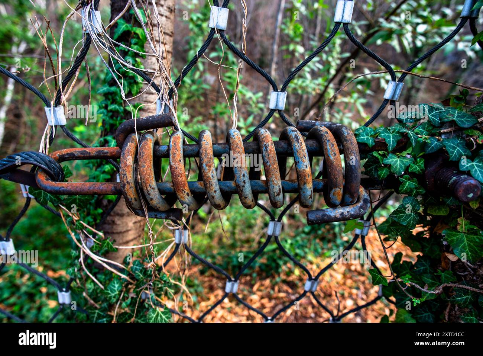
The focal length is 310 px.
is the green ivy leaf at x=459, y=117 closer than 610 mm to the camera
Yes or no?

Yes.

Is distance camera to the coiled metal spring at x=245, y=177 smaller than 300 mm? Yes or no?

No.

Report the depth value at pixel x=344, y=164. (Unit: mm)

409 mm.

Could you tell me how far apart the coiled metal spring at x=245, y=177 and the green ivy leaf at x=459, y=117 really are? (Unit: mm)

327 mm.

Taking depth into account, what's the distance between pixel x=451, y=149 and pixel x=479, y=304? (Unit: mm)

253 mm.

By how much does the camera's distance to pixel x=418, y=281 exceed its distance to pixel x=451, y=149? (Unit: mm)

119 mm.

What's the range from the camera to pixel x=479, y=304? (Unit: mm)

485 mm.

